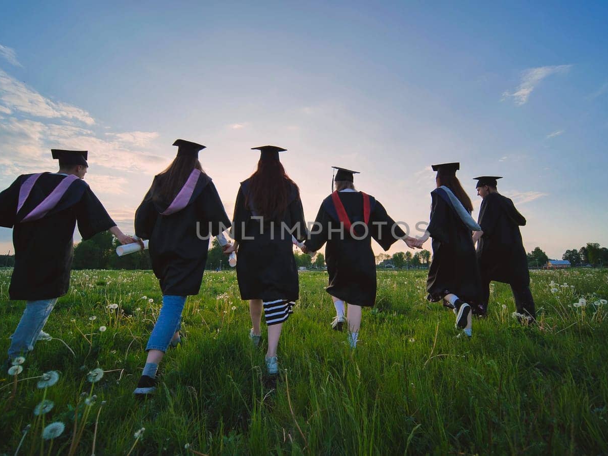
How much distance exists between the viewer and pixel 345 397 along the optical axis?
2.49 metres

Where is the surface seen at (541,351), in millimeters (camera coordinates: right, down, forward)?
(2810, 1461, 3410)

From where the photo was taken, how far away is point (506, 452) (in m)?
1.71

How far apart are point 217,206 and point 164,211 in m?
0.67

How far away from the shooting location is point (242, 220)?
4.32 meters

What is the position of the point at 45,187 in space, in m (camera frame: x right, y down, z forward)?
(-3.41, -0.53, 3.99)

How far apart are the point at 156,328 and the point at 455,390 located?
3116 millimetres

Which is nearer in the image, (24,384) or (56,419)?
(56,419)

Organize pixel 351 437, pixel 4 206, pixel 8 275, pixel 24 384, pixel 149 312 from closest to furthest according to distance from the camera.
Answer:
1. pixel 351 437
2. pixel 24 384
3. pixel 4 206
4. pixel 149 312
5. pixel 8 275

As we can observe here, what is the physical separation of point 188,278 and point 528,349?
166 inches

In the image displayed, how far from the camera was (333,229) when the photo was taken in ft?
16.7

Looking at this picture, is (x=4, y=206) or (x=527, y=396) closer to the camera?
(x=527, y=396)

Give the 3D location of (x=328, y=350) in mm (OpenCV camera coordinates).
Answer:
(317, 1589, 3797)

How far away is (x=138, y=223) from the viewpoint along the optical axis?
13.3ft

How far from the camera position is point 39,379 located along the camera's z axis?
7.94 ft

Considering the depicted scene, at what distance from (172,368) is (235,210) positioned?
2.18 m

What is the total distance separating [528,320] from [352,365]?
3875 millimetres

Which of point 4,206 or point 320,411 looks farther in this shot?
point 4,206

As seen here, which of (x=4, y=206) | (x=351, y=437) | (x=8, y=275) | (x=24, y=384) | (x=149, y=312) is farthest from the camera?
(x=8, y=275)

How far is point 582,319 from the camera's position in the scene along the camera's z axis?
436cm

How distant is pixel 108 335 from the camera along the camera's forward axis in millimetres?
4494

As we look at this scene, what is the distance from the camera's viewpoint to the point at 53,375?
2.02m

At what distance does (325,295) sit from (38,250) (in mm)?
6546
